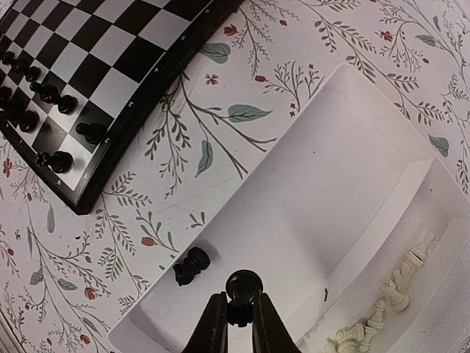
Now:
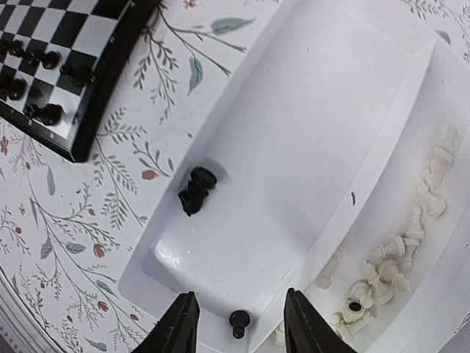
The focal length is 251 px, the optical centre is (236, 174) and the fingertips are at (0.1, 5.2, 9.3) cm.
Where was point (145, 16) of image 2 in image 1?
[166, 84]
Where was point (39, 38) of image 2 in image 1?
[57, 74]
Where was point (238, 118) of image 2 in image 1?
[238, 209]
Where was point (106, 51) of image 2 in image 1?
[123, 113]
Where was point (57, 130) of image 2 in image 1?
[65, 179]
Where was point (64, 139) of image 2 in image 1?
[71, 190]
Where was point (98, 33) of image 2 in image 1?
[117, 91]
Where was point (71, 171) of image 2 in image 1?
[73, 218]
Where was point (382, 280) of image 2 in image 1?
out of view
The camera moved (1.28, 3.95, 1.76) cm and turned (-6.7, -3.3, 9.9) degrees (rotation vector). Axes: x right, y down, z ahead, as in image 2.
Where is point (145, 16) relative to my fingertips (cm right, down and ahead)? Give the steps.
In image 1: (166, 84)
Lens distortion: too large to triangulate
Depth by eye ≈ 15.3 cm
Right of the camera ≈ -6.8 cm
Down from the camera ≈ -11.8 cm
Offset = (right, down, depth) - fingertips = (-6.8, -11.8, 15.3) - (0.1, 5.2, 9.3) = (-6.9, -17.0, 6.0) cm
Between the fingers? no
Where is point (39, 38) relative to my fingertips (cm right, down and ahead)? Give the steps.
In image 1: (57, 74)
Lens distortion: too large to triangulate
Depth by eye ≈ 15.0 cm
Right of the camera ≈ -17.3 cm
Down from the camera ≈ -11.9 cm
Offset = (right, down, depth) - fingertips = (-17.3, -11.9, 15.0) - (0.1, 5.2, 9.3) = (-17.4, -17.1, 5.7) cm
Between the fingers? no
